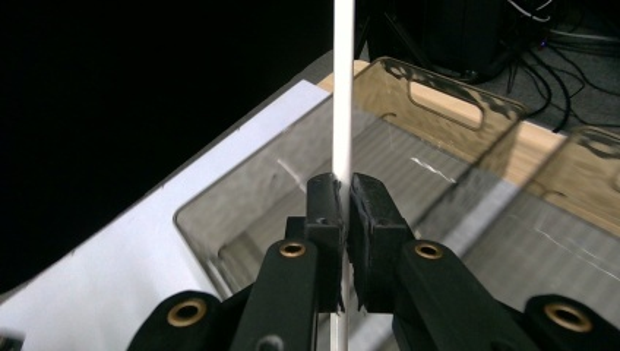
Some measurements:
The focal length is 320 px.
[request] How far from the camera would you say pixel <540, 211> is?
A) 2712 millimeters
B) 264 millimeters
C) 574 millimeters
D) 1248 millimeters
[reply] B)
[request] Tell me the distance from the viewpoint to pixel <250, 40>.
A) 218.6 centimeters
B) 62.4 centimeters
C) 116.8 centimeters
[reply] C)
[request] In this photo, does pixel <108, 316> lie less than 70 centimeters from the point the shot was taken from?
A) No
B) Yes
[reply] B)
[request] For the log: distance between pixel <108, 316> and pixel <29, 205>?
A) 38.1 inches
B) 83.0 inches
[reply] A)
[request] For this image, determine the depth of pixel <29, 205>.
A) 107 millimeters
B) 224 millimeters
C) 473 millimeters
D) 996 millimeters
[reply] D)
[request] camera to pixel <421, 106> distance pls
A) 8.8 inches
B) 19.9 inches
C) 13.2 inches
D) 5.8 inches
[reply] C)
